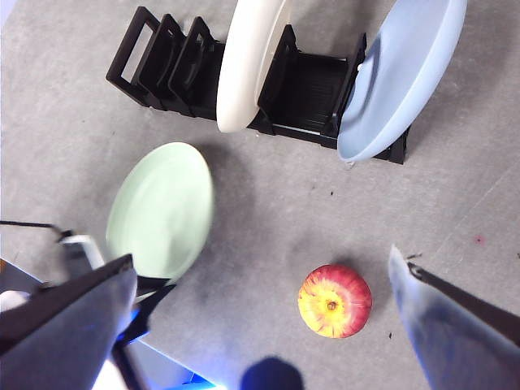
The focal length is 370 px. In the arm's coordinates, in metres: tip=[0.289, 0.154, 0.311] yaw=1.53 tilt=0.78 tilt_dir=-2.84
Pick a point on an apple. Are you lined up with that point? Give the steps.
Apple: pixel (335, 298)
Going straight down, the gripper lands at: (341, 304)
Gap right in the image ≈ -0.006 m
Gap up in the image ≈ 0.005 m
Image right, in the arm's axes = (cos(yaw), sin(yaw)) = (cos(1.53), sin(1.53)) = (0.041, 0.999)
Image up, in the arm's axes = (-sin(yaw), cos(yaw)) = (-0.999, 0.041)
Move = gap right × image right + gap up × image up = -0.006 × (0.041, 0.999) + 0.005 × (-0.999, 0.041) = (-0.005, -0.006) m
Target = tip + move = (0.289, 0.154) + (-0.005, -0.006) = (0.284, 0.148) m
Length of the move = √((-0.005)² + (-0.006)²) = 0.008 m
Lined up (within 0.02 m)? 0.008 < 0.02, so yes
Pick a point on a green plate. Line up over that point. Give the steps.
Green plate: pixel (161, 214)
Going straight down, the gripper lands at: (341, 304)
Gap right in the image ≈ -0.245 m
Gap up in the image ≈ 0.123 m
Image right, in the arm's axes = (cos(yaw), sin(yaw)) = (cos(1.53), sin(1.53)) = (0.041, 0.999)
Image up, in the arm's axes = (-sin(yaw), cos(yaw)) = (-0.999, 0.041)
Move = gap right × image right + gap up × image up = -0.245 × (0.041, 0.999) + 0.123 × (-0.999, 0.041) = (-0.133, -0.240) m
Target = tip + move = (0.289, 0.154) + (-0.133, -0.240) = (0.156, -0.086) m
Length of the move = √((-0.133)² + (-0.240)²) = 0.274 m
Lined up before moving (within 0.02 m)? 0.274 ≥ 0.02, so no
